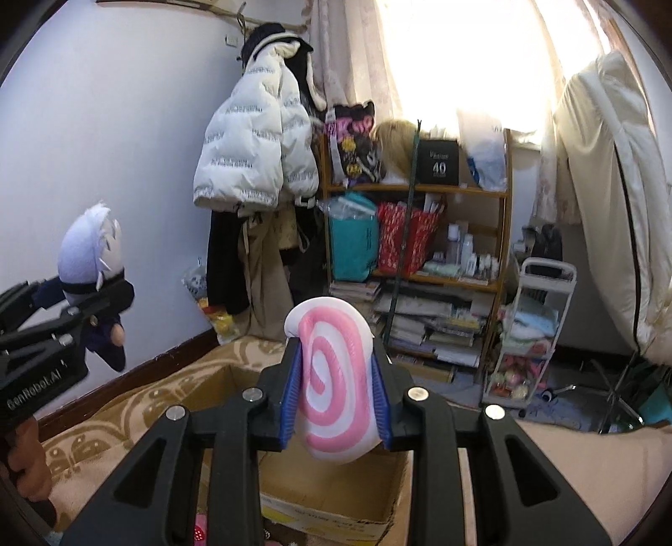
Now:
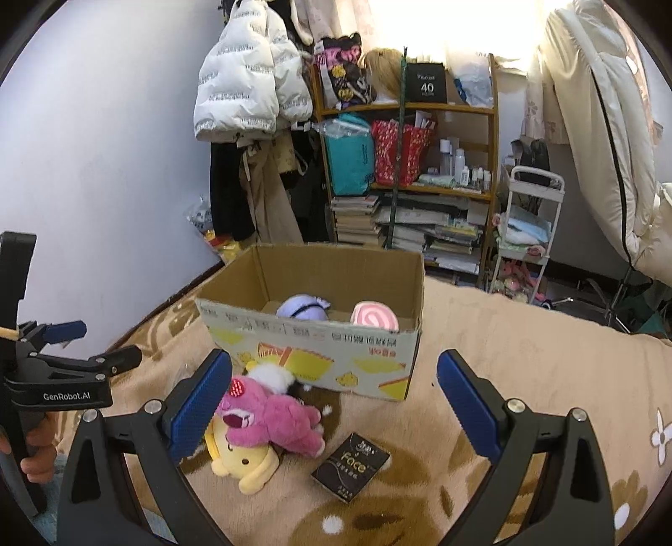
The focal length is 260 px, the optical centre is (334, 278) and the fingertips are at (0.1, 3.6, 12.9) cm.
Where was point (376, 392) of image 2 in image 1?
[344, 542]
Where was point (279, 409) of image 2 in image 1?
out of view
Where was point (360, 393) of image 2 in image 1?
[327, 538]
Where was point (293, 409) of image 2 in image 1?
out of view
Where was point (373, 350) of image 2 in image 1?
[339, 526]
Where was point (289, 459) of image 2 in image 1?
out of view
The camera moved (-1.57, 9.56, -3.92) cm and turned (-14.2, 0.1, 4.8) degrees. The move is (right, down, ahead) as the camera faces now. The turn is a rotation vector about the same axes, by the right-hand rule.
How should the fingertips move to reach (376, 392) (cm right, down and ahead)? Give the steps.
Match in image 1: (344, 542)
Lens distortion: too large to triangulate
Depth by eye ~ 25.9 cm
Right of the camera ~ 4.6 cm
Down from the camera ~ 12.3 cm
From the fingertips = (right, down, depth) - fingertips = (4.6, 12.3, 25.9) - (0.1, 3.6, 12.9) = (4.5, 8.7, 13.0) cm
Would the fingertips close on that exact spot? no
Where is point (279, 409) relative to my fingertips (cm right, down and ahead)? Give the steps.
Match in image 1: out of view, so can't triangulate
Depth by eye ~ 21.1 cm
Right of the camera ~ -5.0 cm
Down from the camera ~ 11.9 cm
From the fingertips = (right, down, depth) - fingertips = (-5.0, 11.9, 21.1) - (0.1, 3.6, 12.9) = (-5.1, 8.3, 8.2) cm
Would the fingertips close on that exact spot? no
